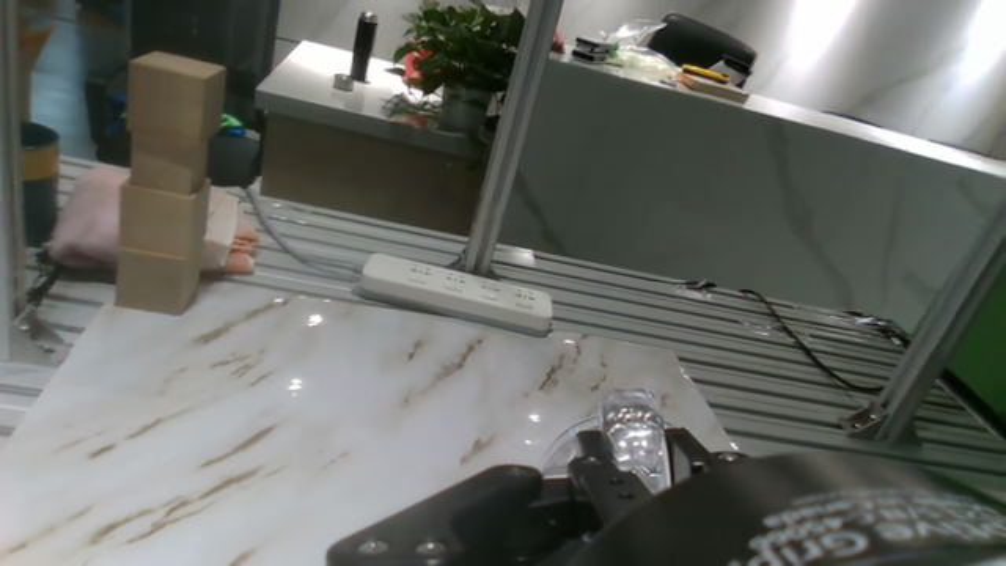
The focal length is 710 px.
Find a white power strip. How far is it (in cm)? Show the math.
Position in the image: (400, 282)
Endpoints: (361, 273), (550, 315)
Size in pixels = sqrt((550 - 361)**2 + (315 - 273)**2) = 194 px
Real size ~ 21.9 cm
Distance = focal length * real size / size in pixels = 710 * 21.9 / 194 = 80.1 cm
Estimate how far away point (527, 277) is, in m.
0.960
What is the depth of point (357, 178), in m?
2.150
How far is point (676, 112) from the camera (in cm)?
190.3
